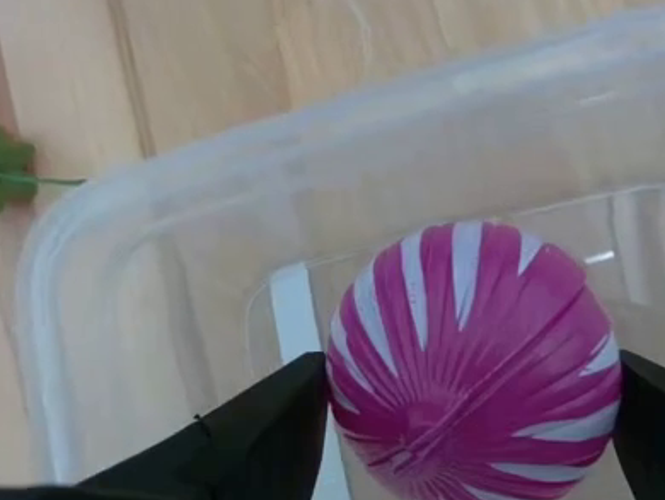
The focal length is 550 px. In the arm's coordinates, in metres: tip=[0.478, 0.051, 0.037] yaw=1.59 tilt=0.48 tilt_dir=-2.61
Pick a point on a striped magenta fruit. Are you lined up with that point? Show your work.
Striped magenta fruit: at (474, 369)
Spot straight below the gripper: (464, 374)
Error right in the image ≈ 0.005 m
Error up in the image ≈ 0.003 m
Image right, in the arm's axes = (cos(yaw), sin(yaw)) = (cos(1.59), sin(1.59)) = (-0.019, 1.000)
Image up, in the arm's axes = (-sin(yaw), cos(yaw)) = (-1.000, -0.019)
Move = error right × image right + error up × image up = 0.005 × (-0.019, 1.000) + 0.003 × (-1.000, -0.019) = (-0.003, 0.005) m
Target = tip + move = (0.478, 0.051) + (-0.003, 0.005) = (0.475, 0.056) m
Distance to move = √((-0.003)² + 0.005²) = 0.006 m
Lined up (within 0.02 m)? 0.006 < 0.02, so yes
